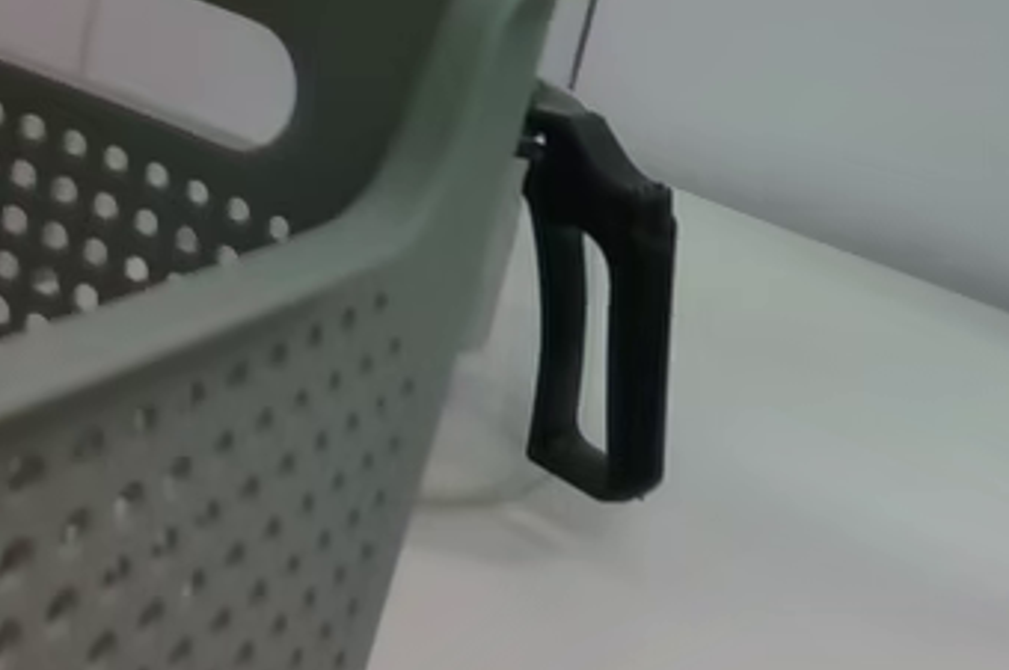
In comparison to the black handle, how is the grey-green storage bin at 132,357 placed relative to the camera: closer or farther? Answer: closer
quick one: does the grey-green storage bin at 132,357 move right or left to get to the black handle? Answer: right
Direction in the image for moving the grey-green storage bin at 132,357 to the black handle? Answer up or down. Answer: up
